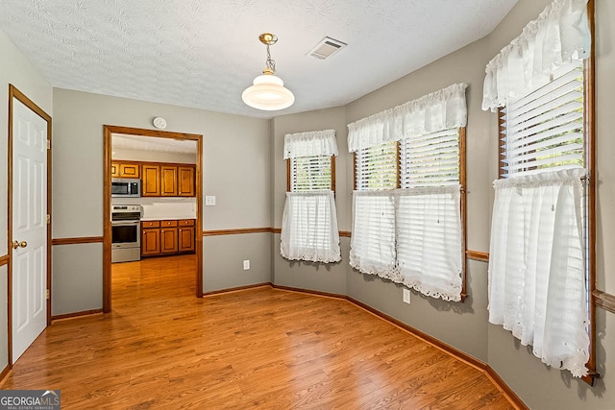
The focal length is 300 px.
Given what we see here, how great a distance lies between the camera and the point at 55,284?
3148mm

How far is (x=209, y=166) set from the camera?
3.98 m

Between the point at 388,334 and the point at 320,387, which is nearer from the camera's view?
the point at 320,387

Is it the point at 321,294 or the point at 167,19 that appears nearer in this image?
the point at 167,19

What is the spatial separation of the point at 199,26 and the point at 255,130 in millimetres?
2230

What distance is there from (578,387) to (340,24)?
2.47 meters

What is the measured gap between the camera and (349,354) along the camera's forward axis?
96.3 inches

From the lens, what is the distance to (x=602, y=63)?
4.27 feet

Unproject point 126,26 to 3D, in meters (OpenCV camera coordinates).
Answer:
(-1.26, -1.25, 2.06)

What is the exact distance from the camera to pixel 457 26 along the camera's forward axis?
206cm

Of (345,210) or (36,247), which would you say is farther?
(345,210)

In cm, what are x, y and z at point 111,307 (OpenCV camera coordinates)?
(-234, 123, 354)

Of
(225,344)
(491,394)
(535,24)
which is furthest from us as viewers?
(225,344)

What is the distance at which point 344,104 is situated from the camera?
372 centimetres

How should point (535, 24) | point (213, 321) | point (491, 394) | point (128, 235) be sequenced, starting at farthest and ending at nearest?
1. point (128, 235)
2. point (213, 321)
3. point (491, 394)
4. point (535, 24)

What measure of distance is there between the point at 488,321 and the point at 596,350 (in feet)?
2.69

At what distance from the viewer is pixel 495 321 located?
1.92 meters

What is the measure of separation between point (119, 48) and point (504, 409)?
374cm

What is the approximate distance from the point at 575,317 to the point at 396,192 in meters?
1.75

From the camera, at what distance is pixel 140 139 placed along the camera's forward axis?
5.54m

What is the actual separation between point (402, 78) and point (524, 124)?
137 centimetres

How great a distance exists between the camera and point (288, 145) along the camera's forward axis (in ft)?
13.3

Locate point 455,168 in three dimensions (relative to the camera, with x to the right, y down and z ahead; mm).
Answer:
(1221, -302, 2443)
